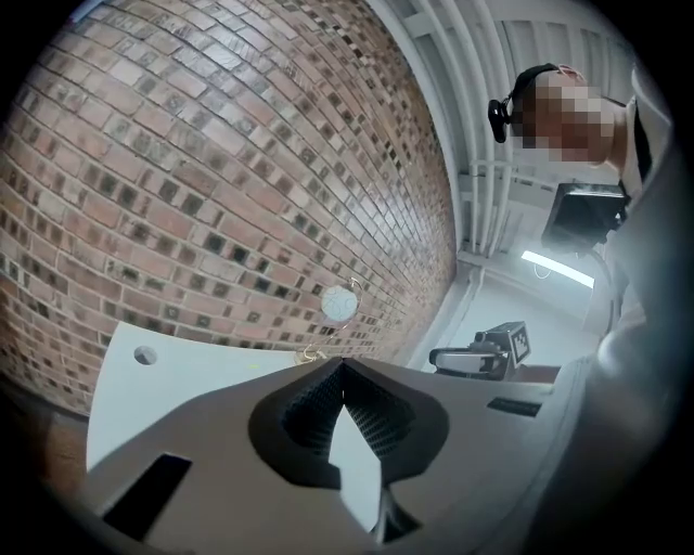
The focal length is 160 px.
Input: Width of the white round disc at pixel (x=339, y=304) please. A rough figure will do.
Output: 5 inches.
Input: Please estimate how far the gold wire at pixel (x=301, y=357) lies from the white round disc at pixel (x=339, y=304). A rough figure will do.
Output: 11 inches.
